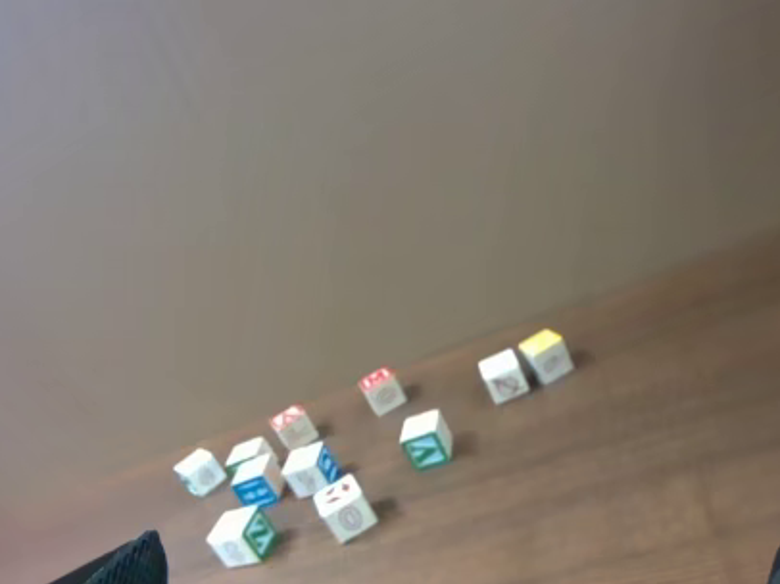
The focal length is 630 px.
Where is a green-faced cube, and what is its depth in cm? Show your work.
Pixel: (423, 433)
Edges: (418, 416), (434, 465)
Size in the image = √((434 - 418)² + (465 - 416)²) = 52 px
Physical size ≈ 3.9 cm
Distance = focal length × physical size / size in the image = 630 × 3.9 / 52 = 47.2 cm
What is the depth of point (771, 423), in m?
0.368
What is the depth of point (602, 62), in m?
0.526
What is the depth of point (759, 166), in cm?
56.4
